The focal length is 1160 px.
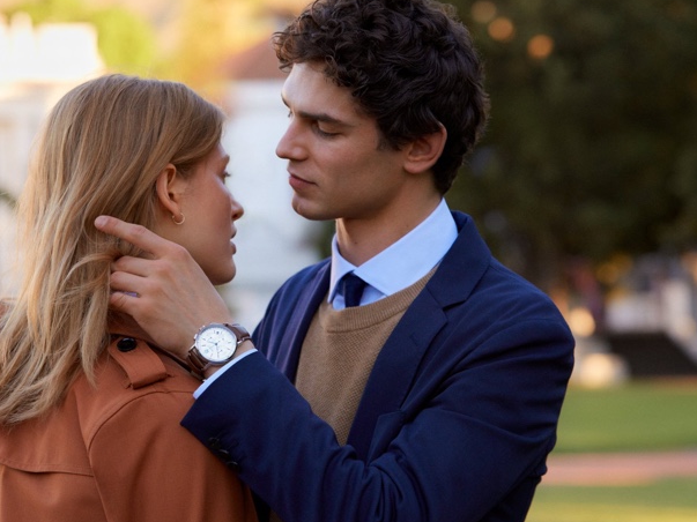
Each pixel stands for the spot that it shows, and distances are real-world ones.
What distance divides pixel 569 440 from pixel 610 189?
1688cm

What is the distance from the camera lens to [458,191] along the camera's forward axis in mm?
35166

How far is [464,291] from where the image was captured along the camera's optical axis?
285 centimetres

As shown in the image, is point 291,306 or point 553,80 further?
point 553,80

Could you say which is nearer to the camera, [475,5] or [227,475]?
[227,475]

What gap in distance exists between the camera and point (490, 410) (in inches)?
102

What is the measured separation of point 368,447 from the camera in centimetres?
275

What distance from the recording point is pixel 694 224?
110ft

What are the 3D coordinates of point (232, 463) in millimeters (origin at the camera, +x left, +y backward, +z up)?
(250, -2503, -438)

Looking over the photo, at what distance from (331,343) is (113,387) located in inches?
28.9

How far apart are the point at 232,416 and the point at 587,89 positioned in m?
34.2

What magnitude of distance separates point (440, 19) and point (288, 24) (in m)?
0.45

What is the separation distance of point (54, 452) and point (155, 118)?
767 millimetres

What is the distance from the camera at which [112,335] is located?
8.53 feet

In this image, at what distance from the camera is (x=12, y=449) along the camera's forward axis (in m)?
2.52

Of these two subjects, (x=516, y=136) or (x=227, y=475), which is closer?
(x=227, y=475)

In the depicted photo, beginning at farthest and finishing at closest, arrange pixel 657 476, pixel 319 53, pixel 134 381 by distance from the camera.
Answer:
1. pixel 657 476
2. pixel 319 53
3. pixel 134 381

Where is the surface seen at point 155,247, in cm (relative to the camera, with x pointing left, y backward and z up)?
(43, -256, 3)

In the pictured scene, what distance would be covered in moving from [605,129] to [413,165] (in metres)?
35.0

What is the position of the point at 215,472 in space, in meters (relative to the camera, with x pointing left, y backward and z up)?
(0.28, -2.48, -0.45)

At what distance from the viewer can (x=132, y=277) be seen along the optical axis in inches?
99.6

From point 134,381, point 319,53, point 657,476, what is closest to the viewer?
point 134,381

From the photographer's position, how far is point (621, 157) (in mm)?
36096
